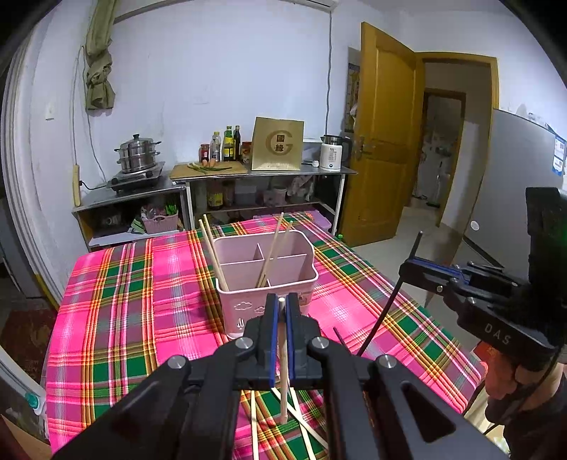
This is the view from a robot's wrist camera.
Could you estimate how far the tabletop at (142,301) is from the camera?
Somewhere near 36.8 cm.

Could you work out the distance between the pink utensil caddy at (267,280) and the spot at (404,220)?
Roughly 282.9 cm.

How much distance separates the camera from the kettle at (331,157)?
Maybe 129.2 cm.

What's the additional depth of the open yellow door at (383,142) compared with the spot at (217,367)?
137.8 cm, approximately.

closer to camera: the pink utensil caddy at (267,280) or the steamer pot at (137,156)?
It looks like the pink utensil caddy is nearer.

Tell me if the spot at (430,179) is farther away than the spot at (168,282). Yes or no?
Yes

